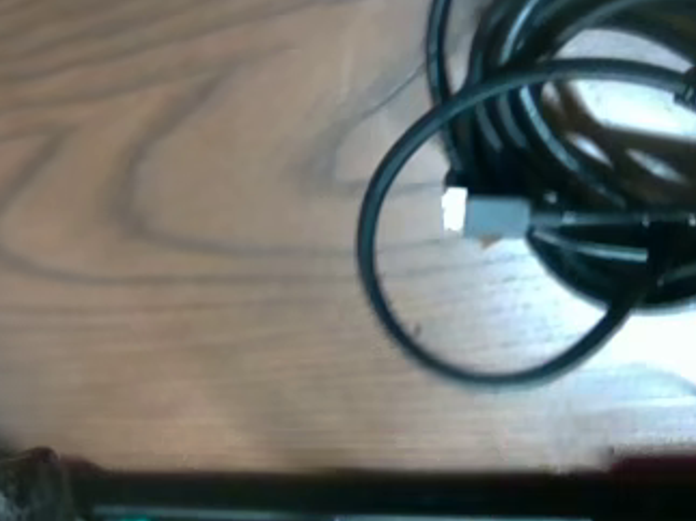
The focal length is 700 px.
Q: Judge whether the spot at pixel x=322, y=214 lies more than 0.5 m away from the camera. (yes/no)
A: No
Q: How do the spot at pixel x=550, y=259 and the spot at pixel x=141, y=106 compare, which is closer to the camera?
A: Closer: the spot at pixel x=550, y=259
Q: Where along the depth axis is the spot at pixel x=48, y=130, counting from the camera? [m]
A: Depth: 0.29 m.
Q: How far back from the lens is the spot at pixel x=151, y=517? [m]
A: Close to 0.41 m.
Q: What's the spatial distance between the spot at pixel x=80, y=433 and the spot at pixel x=550, y=259? [m]
A: Around 0.33 m, point to point.
Q: How far does the camera sit from the spot at pixel x=276, y=123? [m]
A: Close to 0.25 m.
Q: What distance is the spot at pixel x=80, y=433 from the camera at? [m]
A: I'd estimate 0.43 m.
